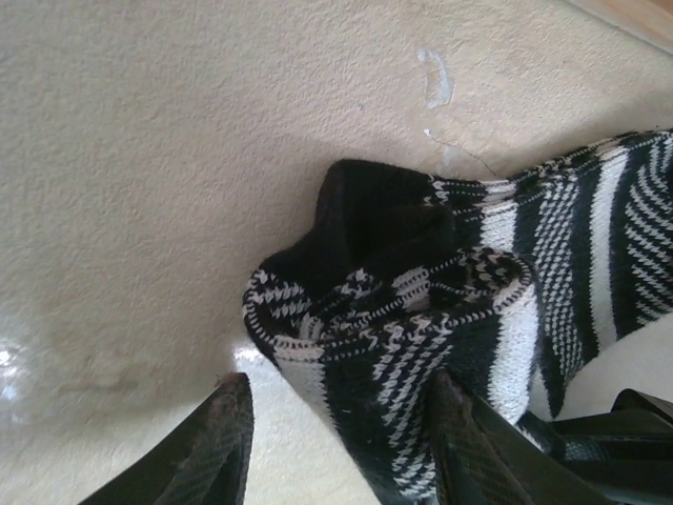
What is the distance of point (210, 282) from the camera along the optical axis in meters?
0.094

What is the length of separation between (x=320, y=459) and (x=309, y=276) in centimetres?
6.4

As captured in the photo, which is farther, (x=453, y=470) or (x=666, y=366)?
(x=666, y=366)

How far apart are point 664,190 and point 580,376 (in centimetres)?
8.0

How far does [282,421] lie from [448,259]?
6.3cm

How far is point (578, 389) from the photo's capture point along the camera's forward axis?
17.1cm

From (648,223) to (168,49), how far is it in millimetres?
154

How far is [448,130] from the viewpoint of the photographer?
109 millimetres

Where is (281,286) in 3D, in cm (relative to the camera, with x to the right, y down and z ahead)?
(-1.1, 0.8, 8.9)

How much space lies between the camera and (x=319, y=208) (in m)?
0.097

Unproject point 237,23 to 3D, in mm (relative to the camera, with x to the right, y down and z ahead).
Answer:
(-19, -45, 82)

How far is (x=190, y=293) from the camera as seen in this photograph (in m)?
0.092

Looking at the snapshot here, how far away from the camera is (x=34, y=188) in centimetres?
7.5

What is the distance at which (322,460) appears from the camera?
122mm

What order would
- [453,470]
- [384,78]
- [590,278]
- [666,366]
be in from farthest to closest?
[666,366] → [590,278] → [384,78] → [453,470]

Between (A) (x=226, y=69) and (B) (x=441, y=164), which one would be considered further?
(B) (x=441, y=164)

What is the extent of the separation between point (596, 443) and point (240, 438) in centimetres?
10.7

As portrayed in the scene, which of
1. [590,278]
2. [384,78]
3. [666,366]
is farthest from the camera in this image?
[666,366]

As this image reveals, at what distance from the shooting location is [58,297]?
0.267 ft

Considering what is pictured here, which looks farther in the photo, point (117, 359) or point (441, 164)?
point (441, 164)

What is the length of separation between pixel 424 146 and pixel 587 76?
6.3 cm

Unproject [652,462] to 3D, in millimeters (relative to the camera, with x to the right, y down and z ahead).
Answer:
(86, 57, 109)

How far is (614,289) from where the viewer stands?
145mm
